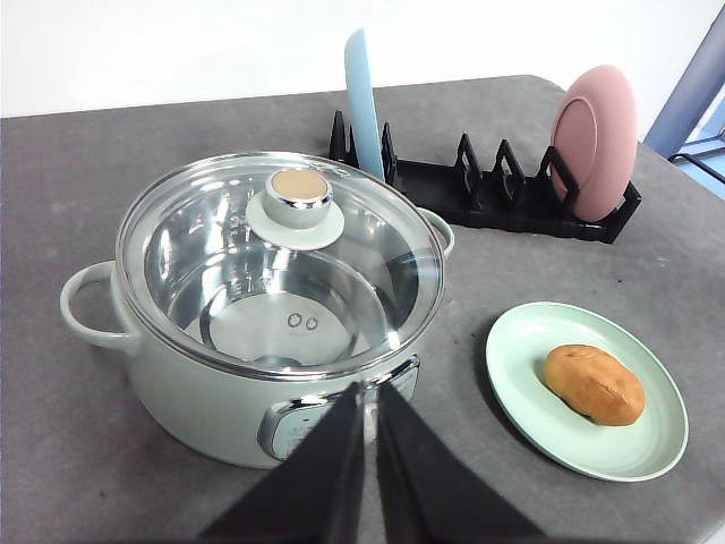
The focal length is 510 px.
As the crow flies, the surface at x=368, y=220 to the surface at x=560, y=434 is 27 centimetres.
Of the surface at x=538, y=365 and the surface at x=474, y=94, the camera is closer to the surface at x=538, y=365.
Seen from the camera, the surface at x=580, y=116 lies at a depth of 67 centimetres.
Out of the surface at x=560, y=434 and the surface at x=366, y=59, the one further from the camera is the surface at x=366, y=59.
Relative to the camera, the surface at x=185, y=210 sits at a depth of 43 centimetres.
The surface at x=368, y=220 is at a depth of 48 centimetres.
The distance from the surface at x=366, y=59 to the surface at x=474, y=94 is 53 centimetres.
